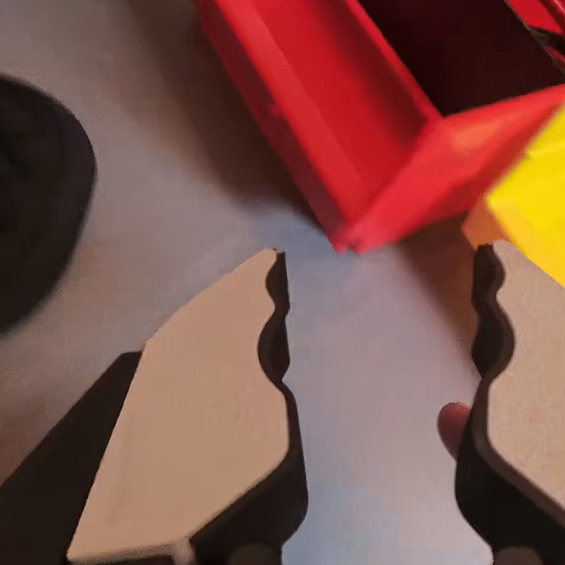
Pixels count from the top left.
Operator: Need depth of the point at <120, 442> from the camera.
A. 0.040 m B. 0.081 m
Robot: B
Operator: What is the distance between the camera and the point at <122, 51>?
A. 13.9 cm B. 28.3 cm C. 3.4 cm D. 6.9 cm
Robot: B
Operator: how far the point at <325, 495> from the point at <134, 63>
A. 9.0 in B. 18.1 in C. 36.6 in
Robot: A
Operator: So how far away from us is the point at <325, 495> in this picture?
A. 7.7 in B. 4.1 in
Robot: A
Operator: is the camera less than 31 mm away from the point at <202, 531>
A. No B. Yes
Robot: A
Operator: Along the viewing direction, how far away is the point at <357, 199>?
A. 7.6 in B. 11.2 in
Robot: A
